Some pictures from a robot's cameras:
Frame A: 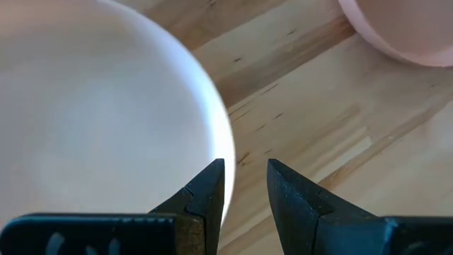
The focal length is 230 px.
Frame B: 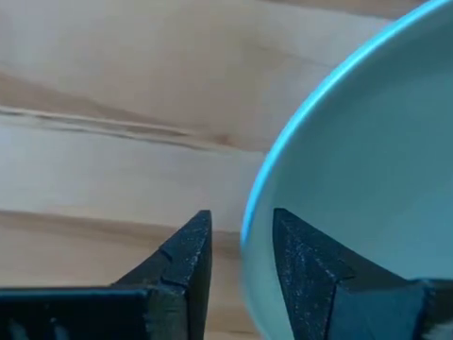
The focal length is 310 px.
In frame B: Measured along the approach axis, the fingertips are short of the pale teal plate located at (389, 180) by 0.5 inches.
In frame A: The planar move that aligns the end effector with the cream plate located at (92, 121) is 3.6 inches to the left and 0.5 inches up.
